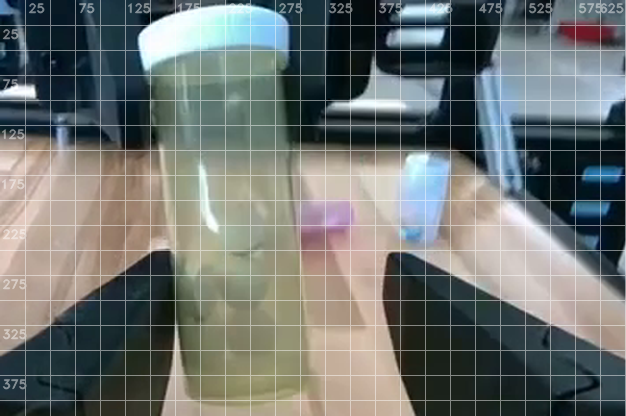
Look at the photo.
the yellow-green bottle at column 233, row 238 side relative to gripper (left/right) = left
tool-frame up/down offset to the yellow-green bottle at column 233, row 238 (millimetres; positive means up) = 14
